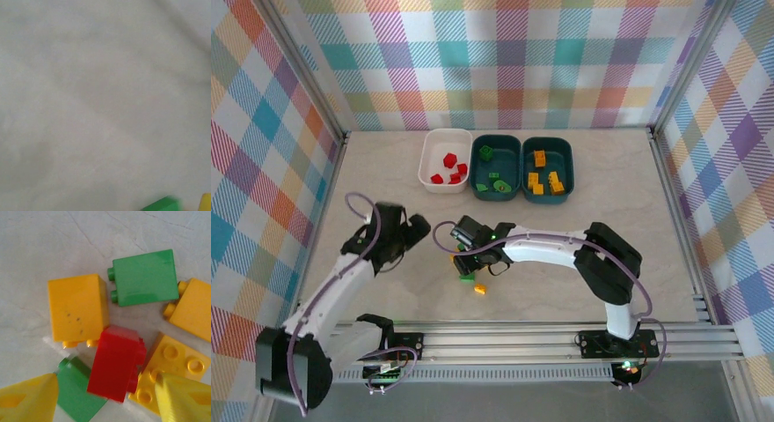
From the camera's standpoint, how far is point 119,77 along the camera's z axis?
0.223m

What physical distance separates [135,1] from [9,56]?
13.9 cm

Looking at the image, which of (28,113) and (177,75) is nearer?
(28,113)

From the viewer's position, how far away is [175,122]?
0.254 m

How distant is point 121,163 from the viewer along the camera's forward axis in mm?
218

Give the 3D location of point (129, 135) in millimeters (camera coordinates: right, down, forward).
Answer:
(23, 30, 224)

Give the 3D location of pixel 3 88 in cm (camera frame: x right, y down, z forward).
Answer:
(-7.8, -1.3, 17.3)

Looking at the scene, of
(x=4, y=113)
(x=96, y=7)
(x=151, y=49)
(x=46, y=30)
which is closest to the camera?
(x=4, y=113)

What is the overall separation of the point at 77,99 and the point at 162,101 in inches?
3.81

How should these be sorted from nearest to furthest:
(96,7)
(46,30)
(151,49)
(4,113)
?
(4,113)
(46,30)
(96,7)
(151,49)

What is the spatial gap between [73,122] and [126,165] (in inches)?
2.70

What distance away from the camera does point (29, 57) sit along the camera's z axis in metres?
0.184

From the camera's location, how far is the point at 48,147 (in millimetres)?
186

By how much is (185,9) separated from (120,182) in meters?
0.183

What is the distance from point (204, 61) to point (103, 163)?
0.174 metres

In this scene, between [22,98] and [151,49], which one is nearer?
[22,98]

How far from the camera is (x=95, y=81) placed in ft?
0.692

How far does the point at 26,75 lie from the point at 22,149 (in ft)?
0.193

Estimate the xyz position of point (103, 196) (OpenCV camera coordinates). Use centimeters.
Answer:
(-0.2, 8.4, 20.6)

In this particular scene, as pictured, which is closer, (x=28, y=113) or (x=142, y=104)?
(x=28, y=113)

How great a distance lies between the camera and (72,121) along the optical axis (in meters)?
0.198

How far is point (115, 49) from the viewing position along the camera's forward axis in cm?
22.3

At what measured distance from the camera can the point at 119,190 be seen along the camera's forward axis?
215mm
